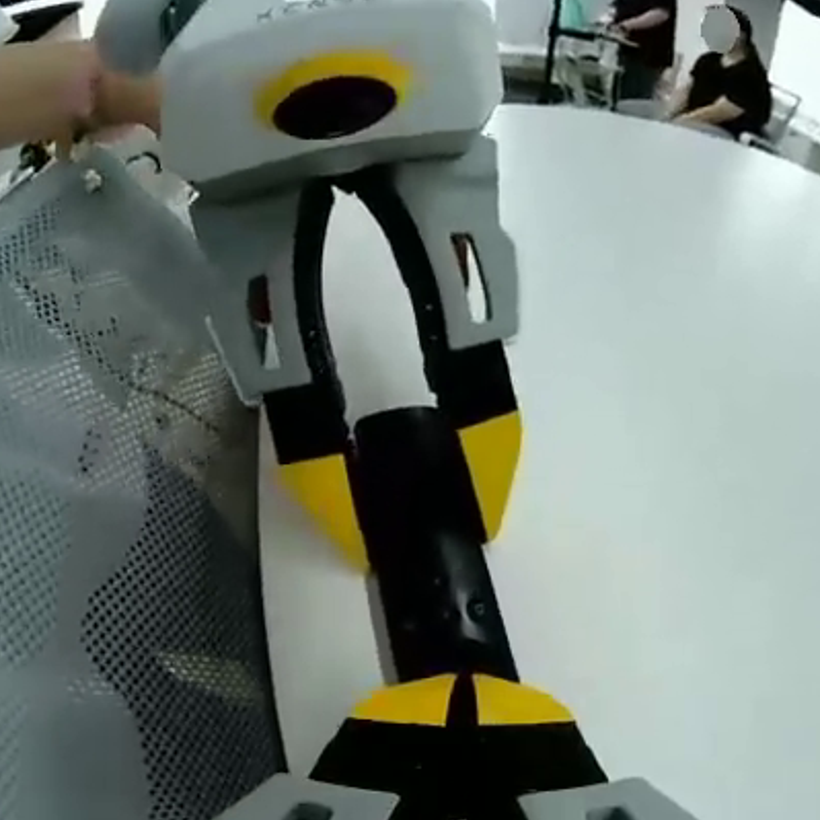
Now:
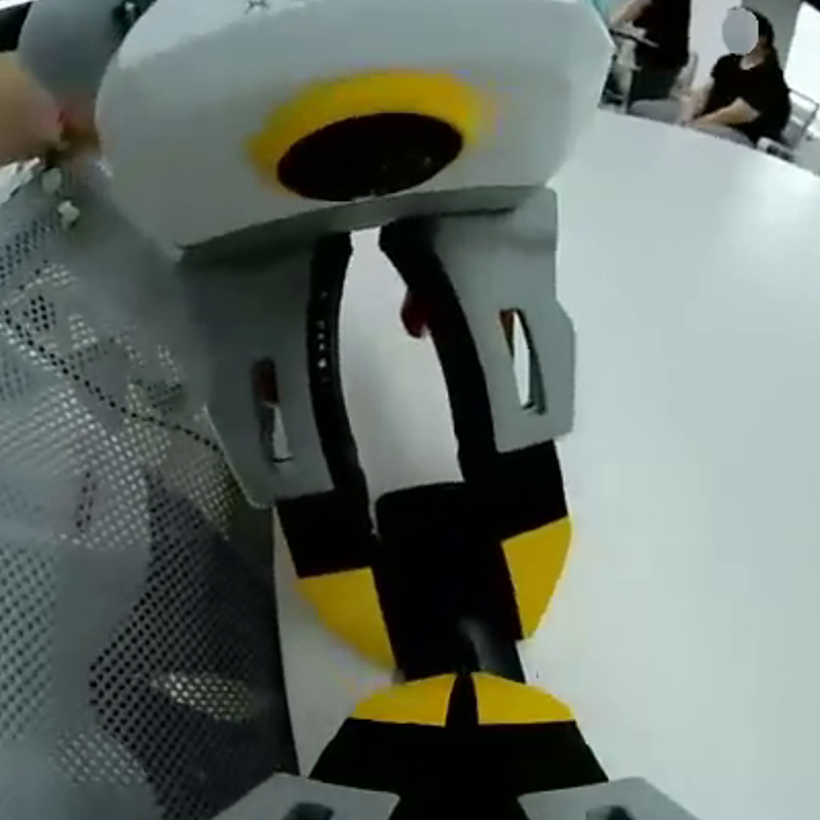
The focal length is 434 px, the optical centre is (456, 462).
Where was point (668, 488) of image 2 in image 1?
[635, 424]
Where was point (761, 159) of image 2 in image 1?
[742, 151]
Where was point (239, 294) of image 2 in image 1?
[245, 220]
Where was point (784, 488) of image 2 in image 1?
[753, 431]
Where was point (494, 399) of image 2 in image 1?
[446, 306]
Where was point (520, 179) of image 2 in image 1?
[453, 125]
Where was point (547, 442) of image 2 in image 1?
[494, 342]
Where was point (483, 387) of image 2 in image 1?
[438, 296]
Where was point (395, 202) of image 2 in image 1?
[363, 148]
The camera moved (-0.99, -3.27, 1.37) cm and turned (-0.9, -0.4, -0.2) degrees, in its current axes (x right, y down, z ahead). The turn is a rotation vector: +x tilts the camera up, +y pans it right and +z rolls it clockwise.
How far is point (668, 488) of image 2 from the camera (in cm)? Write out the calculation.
In image 1: (635, 424)
Lens distortion: too large to triangulate
Depth by eye ≈ 18.2 cm
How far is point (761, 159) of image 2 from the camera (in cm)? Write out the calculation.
In image 1: (742, 151)
Lens distortion: too large to triangulate
Depth by eye ≈ 49.1 cm
